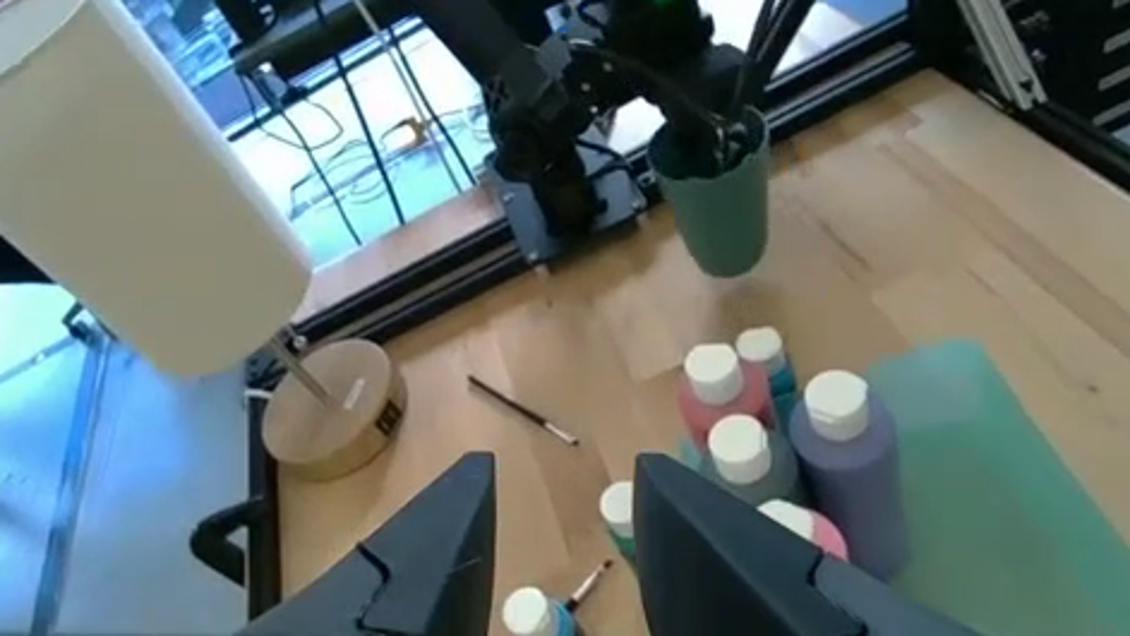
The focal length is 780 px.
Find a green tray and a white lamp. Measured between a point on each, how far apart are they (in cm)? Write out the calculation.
Green tray: at (1023, 567), depth ≈ 43.1 cm
White lamp: at (46, 116), depth ≈ 43.1 cm
Difference in the image plane ≈ 60.2 cm
Depth difference = 43.1 − 43.1 = 0.0 cm
Straight-line distance = √(difference in the image plane² + depth difference²) = √(60.2² + 0.0²) = 60.2 cm
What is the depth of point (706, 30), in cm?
51.9
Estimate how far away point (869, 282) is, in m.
0.593
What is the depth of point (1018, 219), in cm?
57.4
